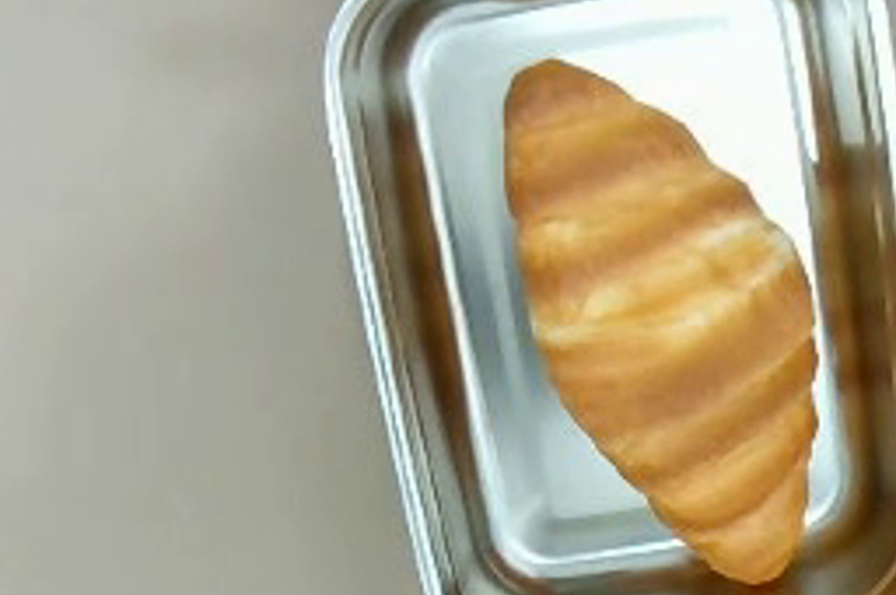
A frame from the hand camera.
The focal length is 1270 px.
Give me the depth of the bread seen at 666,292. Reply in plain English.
It's roughly 29.6 cm from the lens.
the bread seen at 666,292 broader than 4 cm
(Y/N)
Y
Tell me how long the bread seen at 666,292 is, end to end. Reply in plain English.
It's about 11.7 cm long.
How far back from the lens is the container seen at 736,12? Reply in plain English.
It's about 32.0 cm away.
